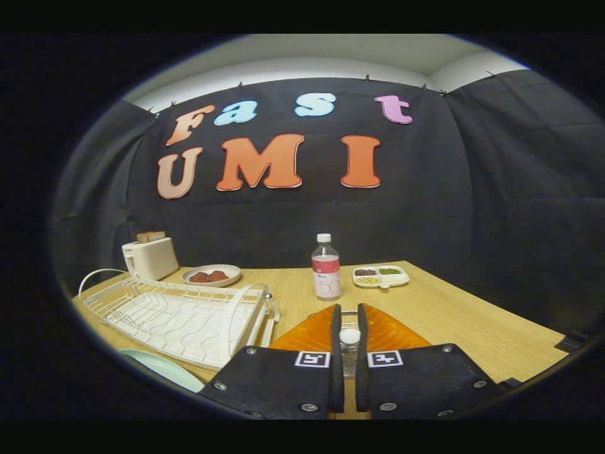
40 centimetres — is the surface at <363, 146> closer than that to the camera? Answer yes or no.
No
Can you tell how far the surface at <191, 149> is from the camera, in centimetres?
77.8 centimetres
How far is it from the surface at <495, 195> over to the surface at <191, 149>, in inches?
52.3 inches
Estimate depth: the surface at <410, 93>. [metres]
0.697 metres
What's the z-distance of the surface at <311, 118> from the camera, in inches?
28.9 inches
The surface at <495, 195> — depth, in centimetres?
55.5 centimetres
